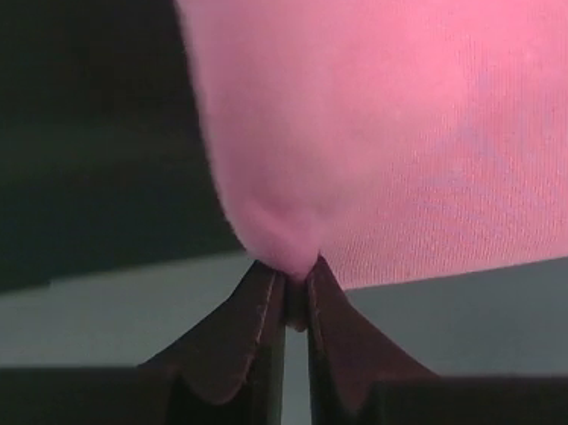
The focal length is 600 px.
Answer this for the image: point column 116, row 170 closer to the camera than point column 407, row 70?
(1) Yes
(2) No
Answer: 2
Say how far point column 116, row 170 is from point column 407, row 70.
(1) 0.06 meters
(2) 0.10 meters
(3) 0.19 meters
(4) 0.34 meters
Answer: 2
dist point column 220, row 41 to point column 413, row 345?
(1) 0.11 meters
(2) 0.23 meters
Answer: 2
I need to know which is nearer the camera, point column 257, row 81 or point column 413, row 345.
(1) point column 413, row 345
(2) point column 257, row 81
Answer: 2
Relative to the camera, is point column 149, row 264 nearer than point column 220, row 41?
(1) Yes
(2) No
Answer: 2
